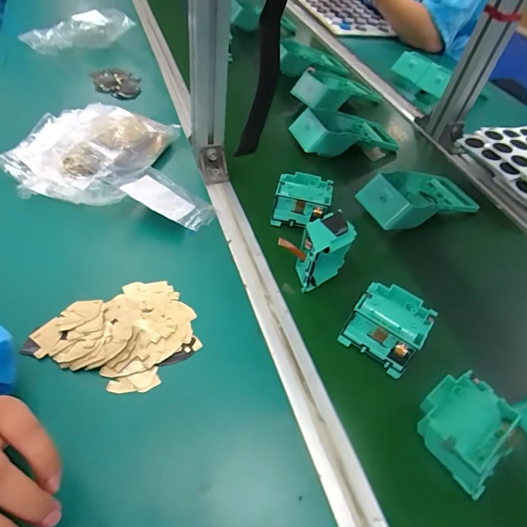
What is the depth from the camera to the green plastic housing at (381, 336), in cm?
40.5
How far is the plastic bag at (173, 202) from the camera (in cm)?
48.8
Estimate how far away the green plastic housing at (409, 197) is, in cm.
54.9
